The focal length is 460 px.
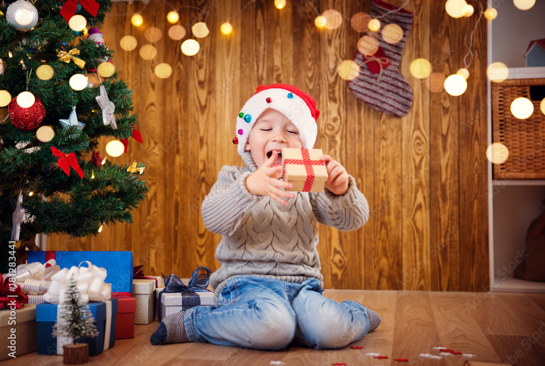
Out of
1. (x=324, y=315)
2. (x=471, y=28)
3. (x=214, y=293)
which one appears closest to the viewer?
(x=324, y=315)

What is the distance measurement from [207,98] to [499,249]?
1709 mm

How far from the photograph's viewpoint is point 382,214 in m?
2.21

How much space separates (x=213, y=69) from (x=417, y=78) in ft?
3.33

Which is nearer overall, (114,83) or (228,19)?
(114,83)

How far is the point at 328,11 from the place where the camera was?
7.48 feet

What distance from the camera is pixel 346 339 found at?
1.14m

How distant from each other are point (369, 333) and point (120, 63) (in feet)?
6.18

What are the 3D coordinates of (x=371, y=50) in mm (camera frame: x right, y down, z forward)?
(474, -633, 2213)

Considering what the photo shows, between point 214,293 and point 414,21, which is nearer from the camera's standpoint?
point 214,293

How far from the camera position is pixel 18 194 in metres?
1.42

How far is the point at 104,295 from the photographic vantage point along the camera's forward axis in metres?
1.15

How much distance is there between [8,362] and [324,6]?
1.98 m

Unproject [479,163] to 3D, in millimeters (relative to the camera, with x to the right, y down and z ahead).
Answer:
(967, -90, 2160)

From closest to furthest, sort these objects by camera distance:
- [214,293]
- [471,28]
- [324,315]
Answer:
[324,315]
[214,293]
[471,28]

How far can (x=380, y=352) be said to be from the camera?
112cm

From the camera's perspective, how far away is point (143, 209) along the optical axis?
7.84ft

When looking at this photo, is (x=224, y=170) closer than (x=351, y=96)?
Yes

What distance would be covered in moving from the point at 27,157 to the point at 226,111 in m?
1.17

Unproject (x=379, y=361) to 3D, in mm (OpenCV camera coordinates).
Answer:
(242, 404, 1043)

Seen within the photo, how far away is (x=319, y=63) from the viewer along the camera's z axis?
2.29 metres

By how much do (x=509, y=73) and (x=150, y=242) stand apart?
6.30 feet

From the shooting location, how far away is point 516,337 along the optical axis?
1280mm
